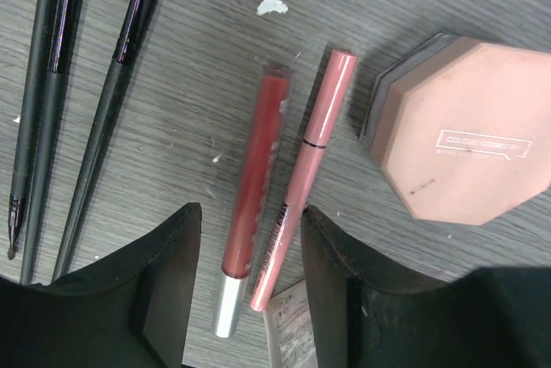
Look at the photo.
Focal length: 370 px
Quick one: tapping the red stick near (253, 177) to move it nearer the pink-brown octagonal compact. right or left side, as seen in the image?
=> Left.
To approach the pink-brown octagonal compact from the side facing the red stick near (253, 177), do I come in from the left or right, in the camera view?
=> Left.
